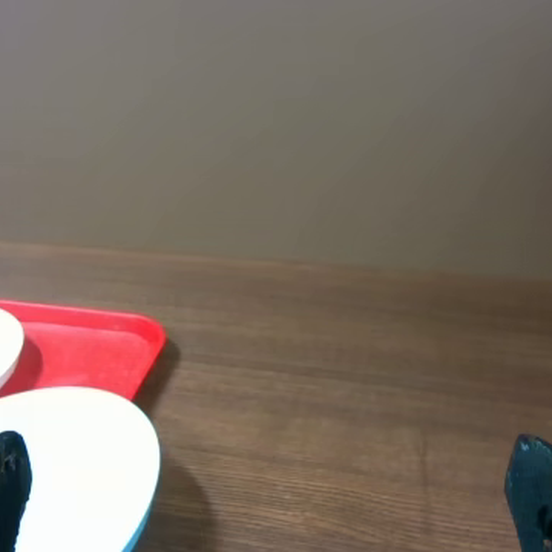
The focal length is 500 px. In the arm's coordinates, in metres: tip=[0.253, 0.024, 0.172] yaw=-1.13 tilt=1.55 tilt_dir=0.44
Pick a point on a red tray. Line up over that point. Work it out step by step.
Red tray: pixel (114, 345)
Spot straight below the gripper: below the picture
Error right in the picture ~ -0.136 m
Error up in the picture ~ 0.303 m
Picture right, in the arm's axes = (cos(yaw), sin(yaw)) = (cos(-1.13), sin(-1.13)) = (0.427, -0.904)
Picture up, in the arm's axes = (-sin(yaw), cos(yaw)) = (0.904, 0.427)
Move = error right * picture right + error up * picture up = -0.136 * (0.427, -0.904) + 0.303 * (0.904, 0.427) = (0.216, 0.252) m
Target = tip + move = (0.253, 0.024) + (0.216, 0.252) = (0.469, 0.276) m
Distance to move = sqrt(0.216**2 + 0.252**2) = 0.332 m
Lined up already (within 0.02 m)? 0.332 >= 0.02, so no
